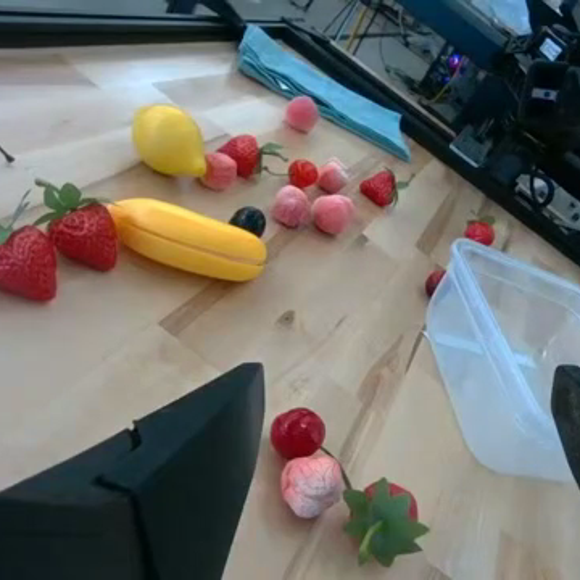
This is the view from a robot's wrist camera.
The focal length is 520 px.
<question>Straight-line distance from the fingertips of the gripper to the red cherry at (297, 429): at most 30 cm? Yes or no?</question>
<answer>Yes.</answer>
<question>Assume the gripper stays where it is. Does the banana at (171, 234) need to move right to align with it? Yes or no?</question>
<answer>Yes.</answer>
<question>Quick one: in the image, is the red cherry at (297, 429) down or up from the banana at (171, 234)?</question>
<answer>down</answer>
